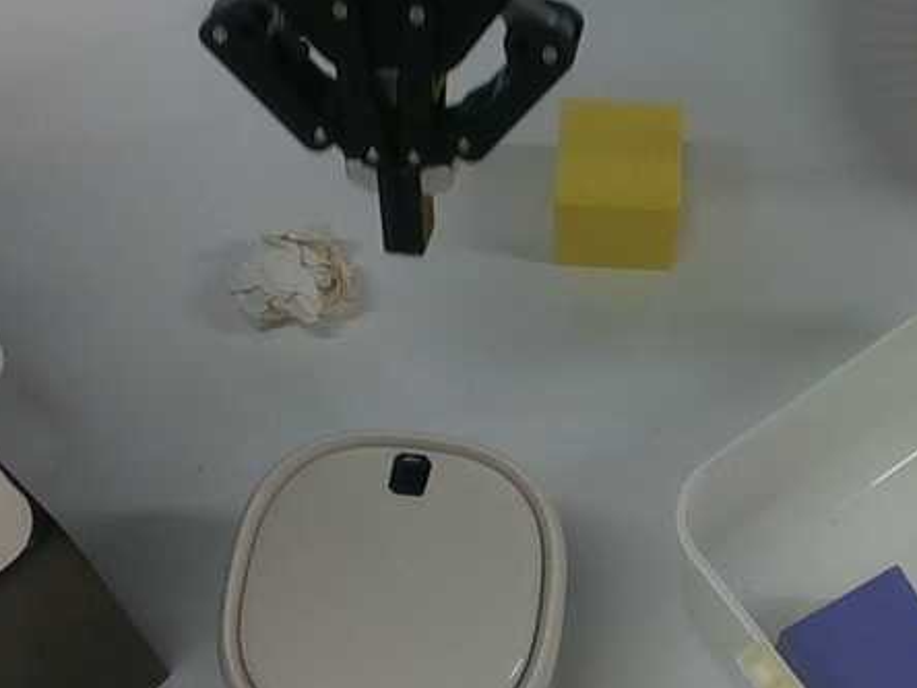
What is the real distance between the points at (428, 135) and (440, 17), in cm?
4.5
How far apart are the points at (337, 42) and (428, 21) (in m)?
0.033
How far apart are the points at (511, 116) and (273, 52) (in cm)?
8.3
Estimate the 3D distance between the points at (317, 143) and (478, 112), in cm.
5.9
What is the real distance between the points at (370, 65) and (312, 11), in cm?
2.5
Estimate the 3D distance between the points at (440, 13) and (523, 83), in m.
0.036
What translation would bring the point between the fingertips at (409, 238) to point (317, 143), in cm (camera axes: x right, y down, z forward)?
-2.8, -3.1, -3.5
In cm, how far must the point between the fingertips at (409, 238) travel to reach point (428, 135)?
5.5
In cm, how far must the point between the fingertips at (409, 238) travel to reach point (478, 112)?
7.1
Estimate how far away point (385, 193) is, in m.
0.640
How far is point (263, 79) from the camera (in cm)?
61.7
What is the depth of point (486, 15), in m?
0.593
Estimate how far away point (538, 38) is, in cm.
60.1
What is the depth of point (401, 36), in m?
0.592
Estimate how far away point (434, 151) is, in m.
0.631
